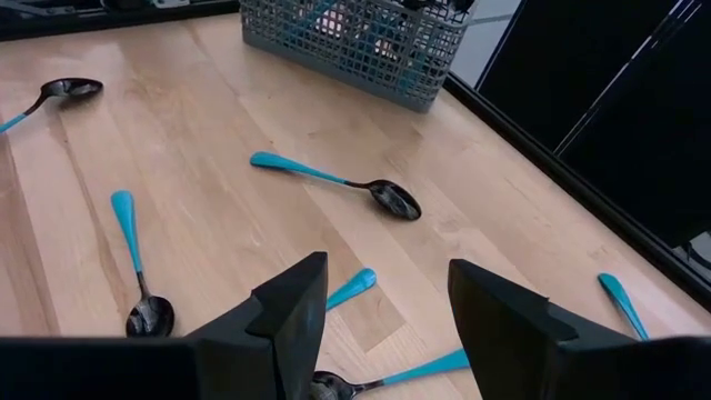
Seen from the camera, would moving rightward make the gripper's sideways miss of the bright light-blue handle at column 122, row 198 worse?
Answer: Yes.
To put the bright light-blue handle dead centre, is aiming the camera a bit more to the left the correct fix?
Answer: Yes.
